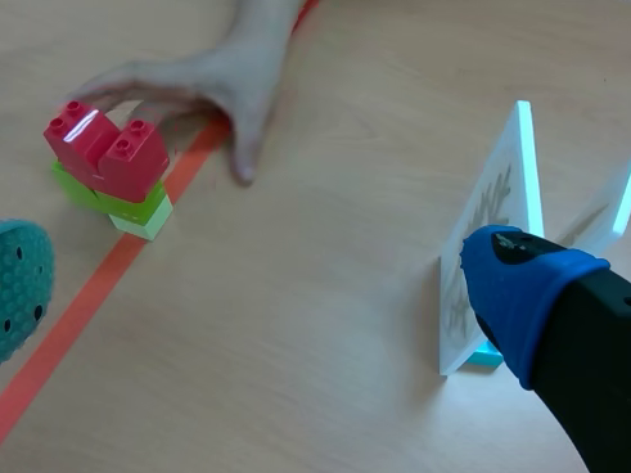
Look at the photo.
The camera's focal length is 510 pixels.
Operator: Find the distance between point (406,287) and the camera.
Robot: Roughly 35.8 cm.
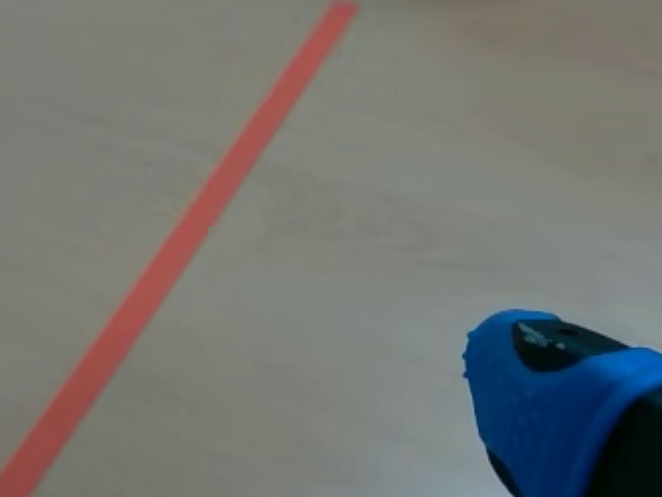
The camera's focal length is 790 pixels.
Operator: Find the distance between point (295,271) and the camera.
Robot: Roughly 43.1 cm.
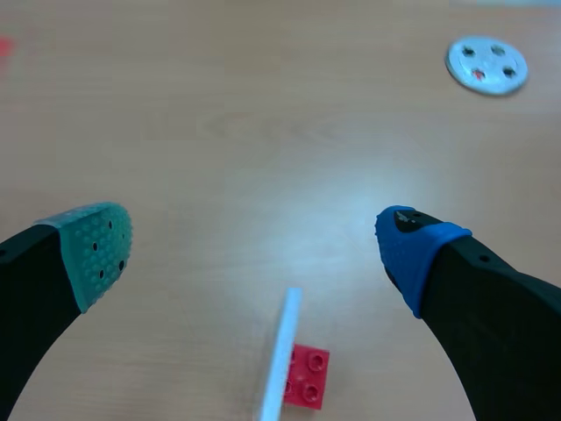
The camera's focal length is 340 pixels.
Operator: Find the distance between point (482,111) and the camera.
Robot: Roughly 32.6 cm.
